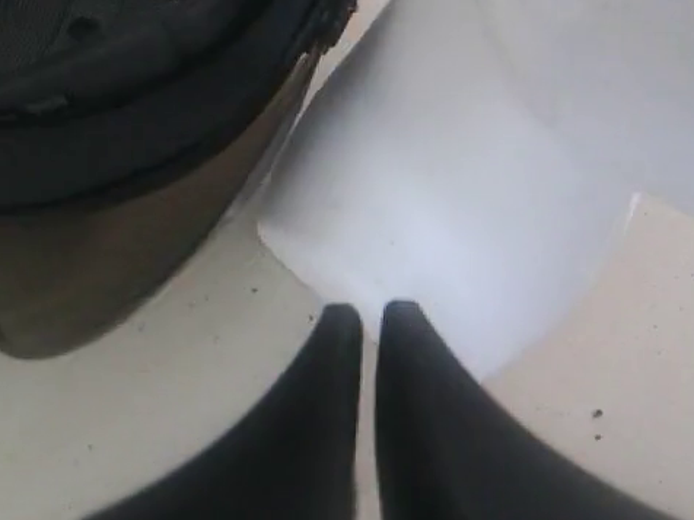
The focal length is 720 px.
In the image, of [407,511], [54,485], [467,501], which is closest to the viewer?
[467,501]

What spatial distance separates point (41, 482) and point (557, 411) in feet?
0.72

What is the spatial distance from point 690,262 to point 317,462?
0.34 metres

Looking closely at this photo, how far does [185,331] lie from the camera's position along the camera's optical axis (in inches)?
12.96

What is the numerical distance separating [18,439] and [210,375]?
0.08 metres

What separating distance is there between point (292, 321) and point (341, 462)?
0.26m

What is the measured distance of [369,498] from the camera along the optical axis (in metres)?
0.32

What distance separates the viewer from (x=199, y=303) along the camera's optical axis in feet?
1.10

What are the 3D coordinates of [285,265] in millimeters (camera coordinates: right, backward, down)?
(-29, -345, 3)

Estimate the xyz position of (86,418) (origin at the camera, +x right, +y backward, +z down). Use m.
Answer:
(-0.107, -0.312, 0.065)

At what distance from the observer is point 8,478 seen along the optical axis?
0.988 ft

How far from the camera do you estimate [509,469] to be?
7.1cm

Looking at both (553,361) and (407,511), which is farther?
(553,361)

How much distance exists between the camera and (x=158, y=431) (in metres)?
0.31

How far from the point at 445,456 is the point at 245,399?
0.26 meters

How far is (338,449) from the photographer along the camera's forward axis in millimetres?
75

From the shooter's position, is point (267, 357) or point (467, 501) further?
point (267, 357)

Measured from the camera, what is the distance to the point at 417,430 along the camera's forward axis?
84 millimetres

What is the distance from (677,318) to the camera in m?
0.35

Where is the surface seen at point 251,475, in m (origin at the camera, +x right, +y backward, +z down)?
(-0.009, -0.069, 0.020)

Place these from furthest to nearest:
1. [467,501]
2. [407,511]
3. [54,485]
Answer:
[54,485]
[407,511]
[467,501]

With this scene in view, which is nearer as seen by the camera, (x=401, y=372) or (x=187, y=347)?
(x=401, y=372)

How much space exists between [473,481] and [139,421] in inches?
10.59
